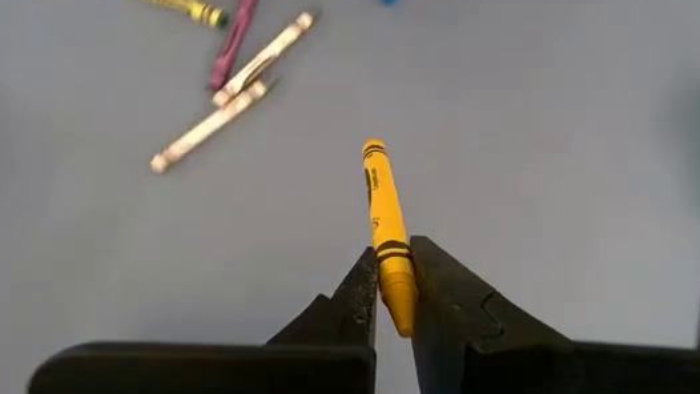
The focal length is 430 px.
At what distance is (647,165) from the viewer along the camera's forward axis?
28.3cm

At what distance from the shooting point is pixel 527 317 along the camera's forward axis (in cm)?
6.6

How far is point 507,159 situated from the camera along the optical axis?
0.894 ft

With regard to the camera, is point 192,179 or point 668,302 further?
point 668,302

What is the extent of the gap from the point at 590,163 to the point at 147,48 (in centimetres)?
28.6

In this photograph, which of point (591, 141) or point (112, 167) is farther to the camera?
point (591, 141)

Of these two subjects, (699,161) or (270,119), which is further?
(699,161)

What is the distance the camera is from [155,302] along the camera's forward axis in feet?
0.78

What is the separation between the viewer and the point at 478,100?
0.28m

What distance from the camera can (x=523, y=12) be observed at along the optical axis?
0.938ft

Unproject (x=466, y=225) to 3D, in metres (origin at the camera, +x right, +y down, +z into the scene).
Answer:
(0.070, 0.017, 0.264)

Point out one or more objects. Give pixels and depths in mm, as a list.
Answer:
- yellow crayon (386, 228): 108 mm

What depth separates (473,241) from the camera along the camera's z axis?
264mm

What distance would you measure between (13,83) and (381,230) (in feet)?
0.85

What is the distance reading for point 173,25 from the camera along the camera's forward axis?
258 mm

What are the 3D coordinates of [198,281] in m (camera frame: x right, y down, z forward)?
(-0.086, 0.048, 0.242)

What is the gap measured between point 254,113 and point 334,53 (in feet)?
0.21

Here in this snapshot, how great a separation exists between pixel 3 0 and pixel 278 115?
0.597 feet
